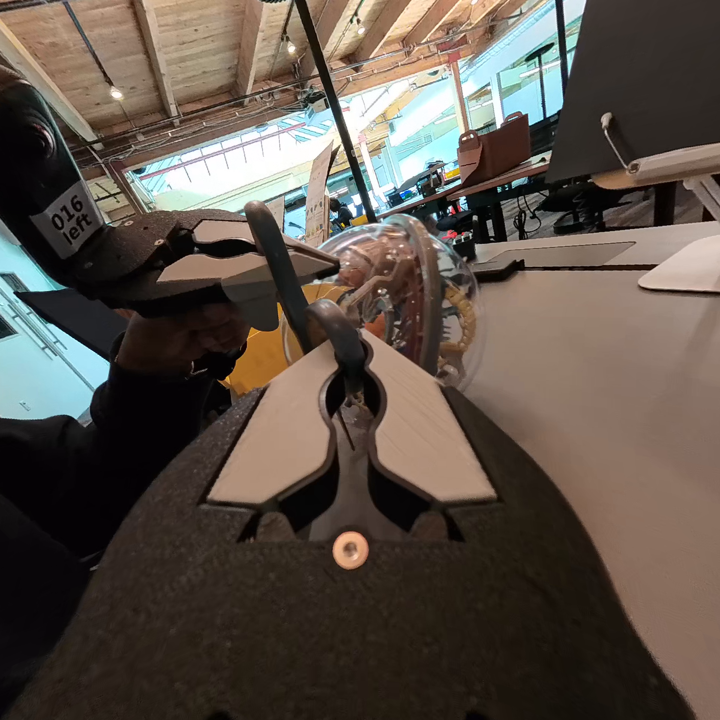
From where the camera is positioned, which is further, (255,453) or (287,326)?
(287,326)

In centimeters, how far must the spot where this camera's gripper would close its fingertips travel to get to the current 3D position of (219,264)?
9.5

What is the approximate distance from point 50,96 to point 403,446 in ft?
18.253

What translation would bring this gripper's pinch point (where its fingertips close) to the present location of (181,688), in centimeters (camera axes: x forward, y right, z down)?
(-11.4, -2.3, 5.6)

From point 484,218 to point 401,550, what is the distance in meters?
2.999

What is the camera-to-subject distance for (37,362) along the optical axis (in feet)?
12.530

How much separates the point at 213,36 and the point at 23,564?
19.218 feet

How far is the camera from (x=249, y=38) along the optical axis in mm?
3935

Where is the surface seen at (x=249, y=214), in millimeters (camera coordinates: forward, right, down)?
(148, -54, -72)

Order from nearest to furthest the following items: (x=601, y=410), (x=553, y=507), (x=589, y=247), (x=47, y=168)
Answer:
(x=553, y=507), (x=47, y=168), (x=601, y=410), (x=589, y=247)

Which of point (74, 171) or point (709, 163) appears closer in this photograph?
point (74, 171)

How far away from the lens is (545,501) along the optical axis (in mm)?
64

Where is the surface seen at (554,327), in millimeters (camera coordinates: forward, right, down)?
(377, 243, -41)

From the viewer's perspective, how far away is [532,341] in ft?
1.212

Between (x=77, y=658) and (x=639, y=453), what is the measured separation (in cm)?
28.9

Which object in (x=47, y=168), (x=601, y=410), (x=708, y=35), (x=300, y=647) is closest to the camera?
(x=300, y=647)

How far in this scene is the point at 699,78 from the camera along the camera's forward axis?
0.280 meters

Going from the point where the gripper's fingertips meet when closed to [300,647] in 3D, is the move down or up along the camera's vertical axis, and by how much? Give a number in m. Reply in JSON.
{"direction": "down", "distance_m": 0.054}

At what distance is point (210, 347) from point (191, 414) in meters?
0.119

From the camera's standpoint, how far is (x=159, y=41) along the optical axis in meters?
3.234

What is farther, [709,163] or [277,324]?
[709,163]

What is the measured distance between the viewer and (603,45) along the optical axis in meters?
0.359

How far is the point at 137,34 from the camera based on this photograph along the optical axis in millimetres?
3370

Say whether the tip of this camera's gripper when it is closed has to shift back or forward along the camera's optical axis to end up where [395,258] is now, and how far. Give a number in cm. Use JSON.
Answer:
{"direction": "forward", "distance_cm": 6.0}

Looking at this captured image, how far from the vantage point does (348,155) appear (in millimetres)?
1589

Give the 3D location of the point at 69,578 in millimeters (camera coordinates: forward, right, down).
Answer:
(276, -266, 200)

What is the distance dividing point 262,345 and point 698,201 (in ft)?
11.470
